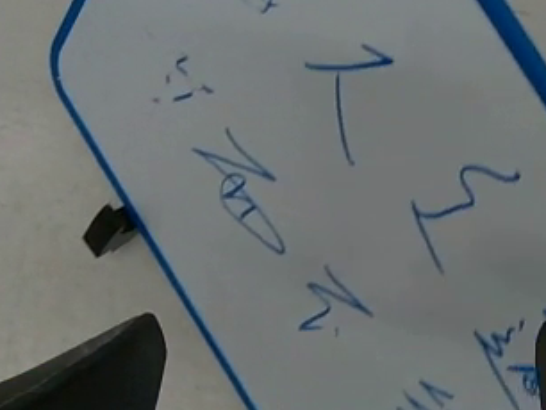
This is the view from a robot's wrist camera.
Operator: Q: distance between pixel 141,348 and pixel 284,175, in inches? Round it. Number only.
Robot: 5
Operator: Which is nearer to the camera, would you say: pixel 518,125 or pixel 136,100?
Robot: pixel 518,125
Operator: Checking: how far is pixel 284,175 from my camera right now, in inches? Round it. Number only.
Robot: 11
